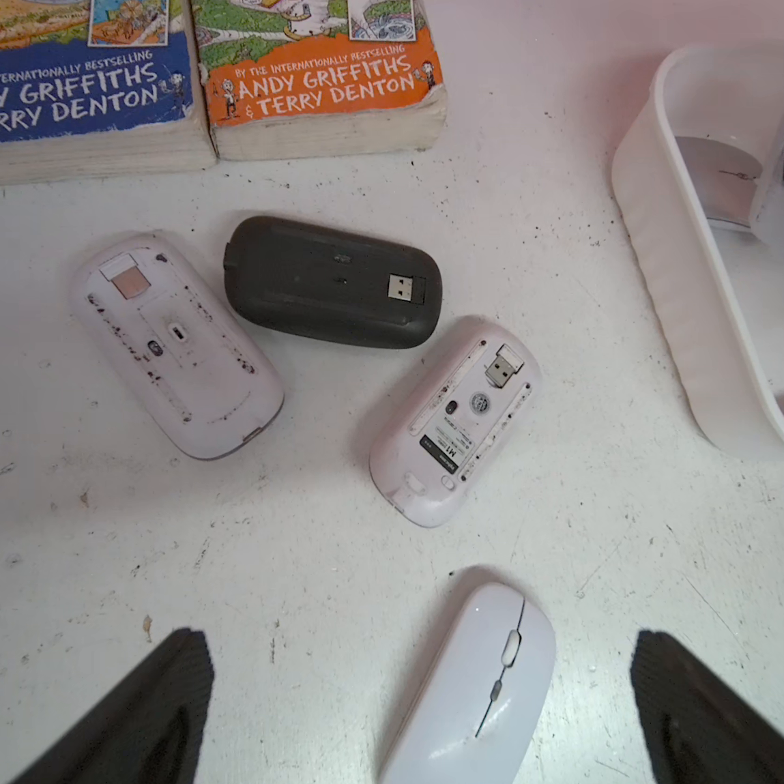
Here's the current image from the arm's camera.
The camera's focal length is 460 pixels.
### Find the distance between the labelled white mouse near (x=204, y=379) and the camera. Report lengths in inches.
About 8.3 inches.

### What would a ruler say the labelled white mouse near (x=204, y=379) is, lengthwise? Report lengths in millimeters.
I'd guess 110 millimeters.

